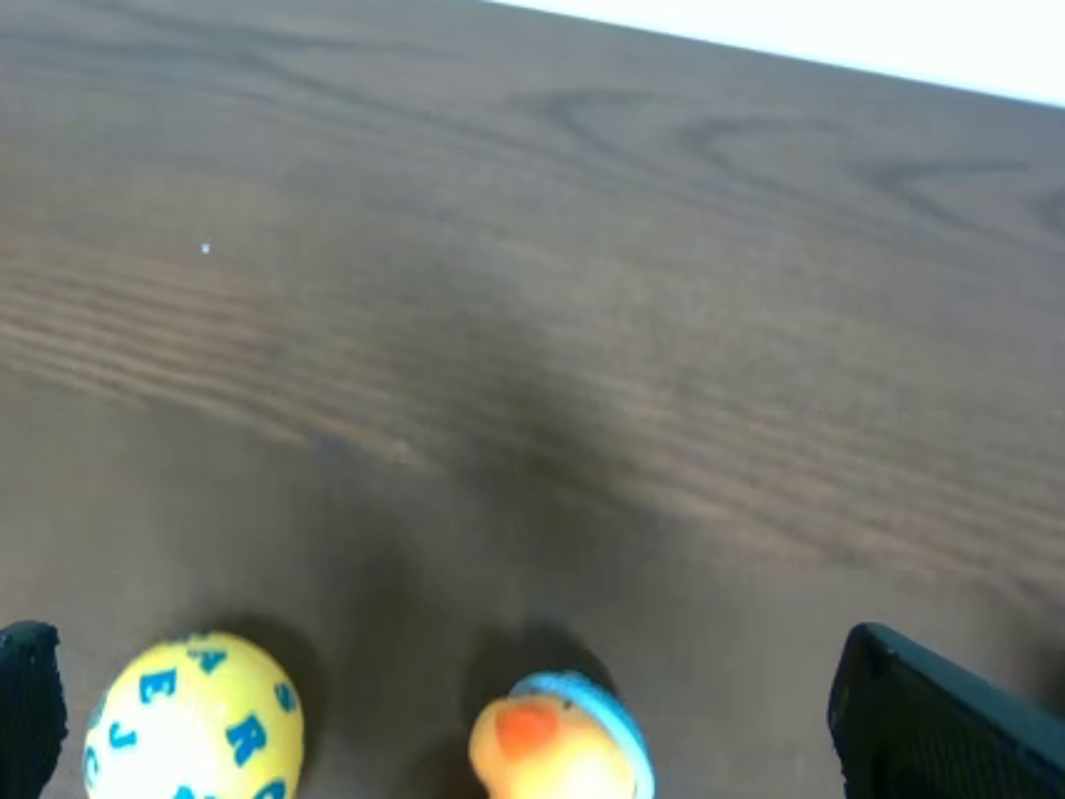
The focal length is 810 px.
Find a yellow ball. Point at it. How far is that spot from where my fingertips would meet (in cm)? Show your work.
Where the fingertips would meet: at (427, 669), depth: about 9.5 cm
Yellow ball: at (195, 728), depth: about 22.9 cm
Forward = object depth - fingertip depth = 22.9 - 9.5 = 13.4 cm
Right of the fingertips: about -6.8 cm
Down from the fingertips: about 6.5 cm
Total distance = sqrt(forward^2 + right^2 + down^2) = sqrt(13.4^2 + (-6.8)^2 + 6.5^2) = 16.4 cm
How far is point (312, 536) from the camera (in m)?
0.330
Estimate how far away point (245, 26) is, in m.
0.511
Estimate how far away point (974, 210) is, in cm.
45.5
